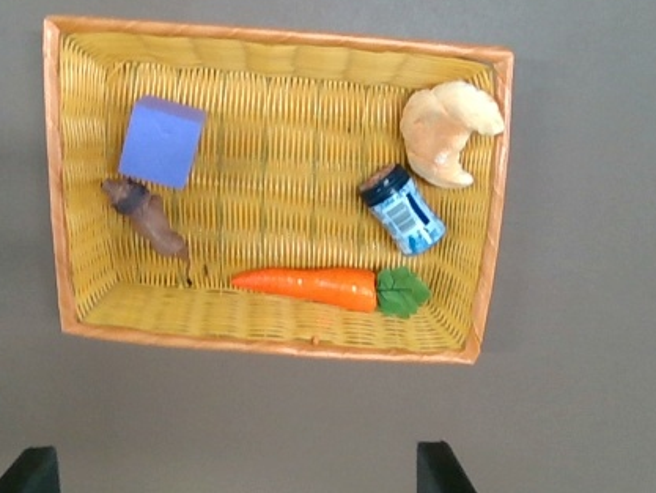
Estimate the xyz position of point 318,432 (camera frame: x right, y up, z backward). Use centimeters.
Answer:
(-1.1, -19.8, -65.5)

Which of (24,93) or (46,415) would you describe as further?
(46,415)

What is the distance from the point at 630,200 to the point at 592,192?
1.52 inches

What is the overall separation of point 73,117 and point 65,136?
19mm

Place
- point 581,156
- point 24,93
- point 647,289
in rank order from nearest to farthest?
point 24,93, point 581,156, point 647,289

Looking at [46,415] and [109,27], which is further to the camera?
[46,415]

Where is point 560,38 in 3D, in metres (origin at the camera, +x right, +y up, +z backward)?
(0.214, 0.192, -0.571)

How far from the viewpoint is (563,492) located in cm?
69.2

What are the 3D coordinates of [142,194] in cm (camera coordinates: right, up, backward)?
(-16.4, 4.6, -52.6)

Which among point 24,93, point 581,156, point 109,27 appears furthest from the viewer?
point 581,156

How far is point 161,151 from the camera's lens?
51.2cm

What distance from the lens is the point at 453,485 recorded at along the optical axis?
128 mm

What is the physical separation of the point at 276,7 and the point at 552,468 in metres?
0.56

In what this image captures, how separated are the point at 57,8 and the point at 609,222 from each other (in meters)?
0.57

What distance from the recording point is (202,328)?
563 mm

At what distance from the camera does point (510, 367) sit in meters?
0.65

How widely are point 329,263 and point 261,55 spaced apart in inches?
8.27

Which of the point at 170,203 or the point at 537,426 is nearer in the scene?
the point at 170,203

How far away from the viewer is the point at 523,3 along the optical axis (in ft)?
1.84

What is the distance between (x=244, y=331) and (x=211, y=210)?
0.12 metres

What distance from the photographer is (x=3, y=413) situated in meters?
0.63

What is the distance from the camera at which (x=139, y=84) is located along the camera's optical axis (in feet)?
1.80

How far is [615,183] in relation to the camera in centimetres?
60.8
